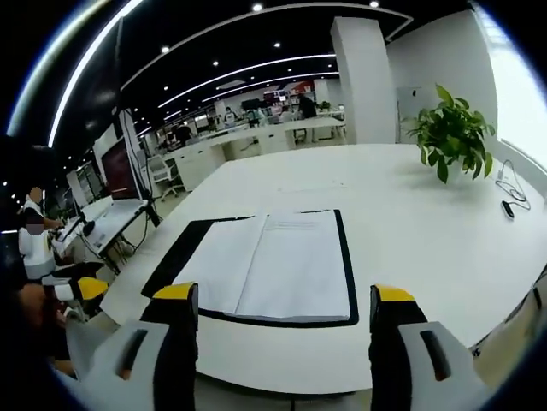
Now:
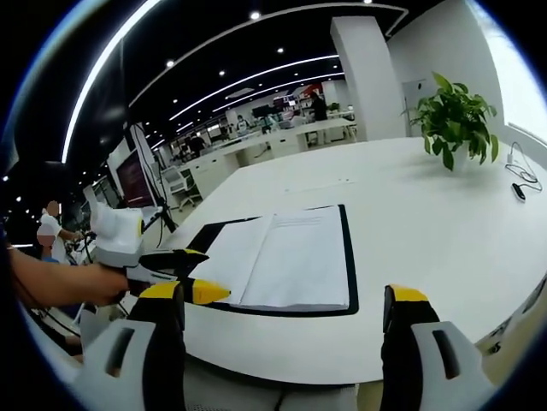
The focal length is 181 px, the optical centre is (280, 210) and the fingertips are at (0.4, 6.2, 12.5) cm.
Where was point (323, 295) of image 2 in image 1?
[324, 306]
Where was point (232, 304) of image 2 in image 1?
[227, 313]
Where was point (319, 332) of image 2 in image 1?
[320, 343]
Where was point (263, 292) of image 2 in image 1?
[261, 301]
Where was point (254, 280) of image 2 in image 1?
[249, 287]
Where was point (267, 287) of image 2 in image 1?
[265, 295]
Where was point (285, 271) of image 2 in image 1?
[282, 278]
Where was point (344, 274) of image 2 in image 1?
[343, 283]
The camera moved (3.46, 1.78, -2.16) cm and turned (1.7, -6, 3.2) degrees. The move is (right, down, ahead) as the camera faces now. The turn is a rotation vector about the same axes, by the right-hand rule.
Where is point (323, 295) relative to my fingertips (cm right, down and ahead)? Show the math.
Match in image 1: (324, 306)
Lens distortion: too large to triangulate
Estimated depth ≈ 25.7 cm
Right of the camera ≈ 6.8 cm
Down from the camera ≈ 13.5 cm
Offset = (right, down, depth) - fingertips = (6.8, 13.5, 25.7) - (0.4, 6.2, 12.5) = (6.4, 7.3, 13.2) cm
Is that point where the fingertips would close? no
